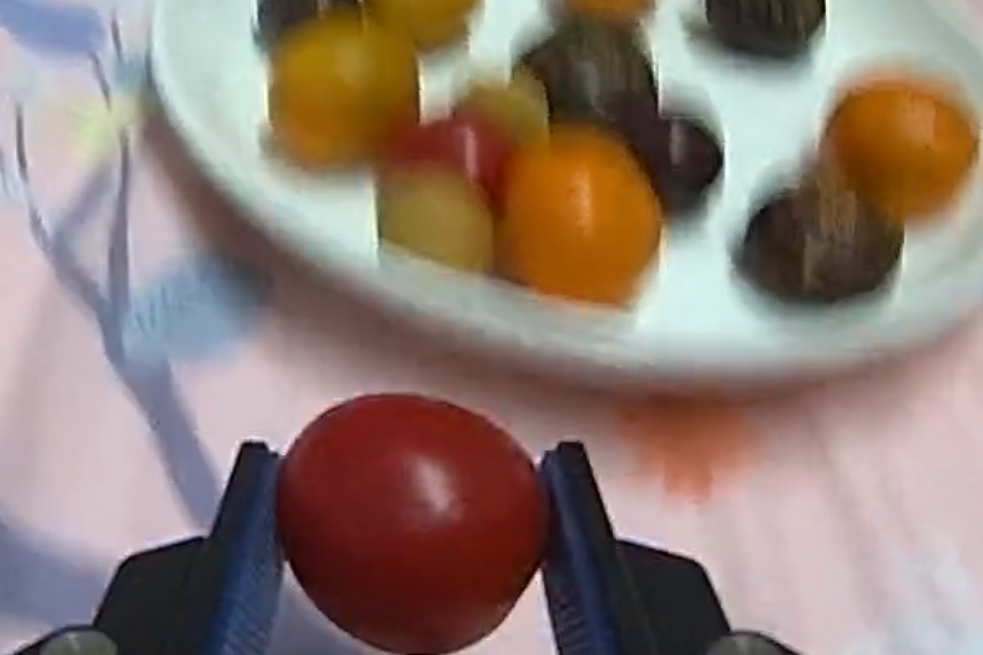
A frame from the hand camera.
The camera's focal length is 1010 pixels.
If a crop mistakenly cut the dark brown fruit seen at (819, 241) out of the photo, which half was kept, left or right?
left
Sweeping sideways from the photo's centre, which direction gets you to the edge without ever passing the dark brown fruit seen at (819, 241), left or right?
left
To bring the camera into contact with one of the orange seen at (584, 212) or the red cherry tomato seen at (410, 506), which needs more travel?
the orange
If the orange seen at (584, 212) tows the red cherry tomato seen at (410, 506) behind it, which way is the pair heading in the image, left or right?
right
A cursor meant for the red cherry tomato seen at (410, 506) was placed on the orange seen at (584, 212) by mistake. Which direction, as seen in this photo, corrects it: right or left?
left
